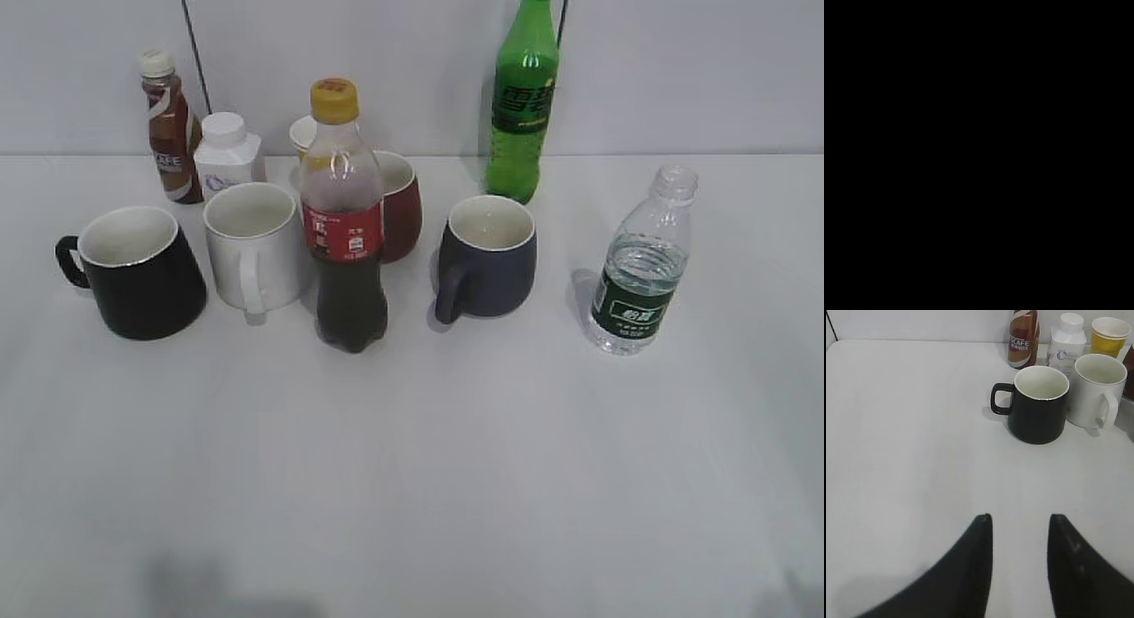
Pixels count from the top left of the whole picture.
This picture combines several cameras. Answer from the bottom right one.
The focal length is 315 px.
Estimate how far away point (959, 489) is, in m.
0.418
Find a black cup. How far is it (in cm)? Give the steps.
Location: (1036, 403)
Edges: (1023, 441), (1033, 366)
Size in the image = sqrt((1033 - 1023)^2 + (441 - 366)^2) = 76 px
True size: about 11.1 cm
Distance = focal length * true size / size in the image = 315 * 11.1 / 76 = 46.0 cm
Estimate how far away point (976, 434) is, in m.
0.488
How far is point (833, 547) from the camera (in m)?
0.357
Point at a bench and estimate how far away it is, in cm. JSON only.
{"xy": [903, 438], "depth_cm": 47.4}
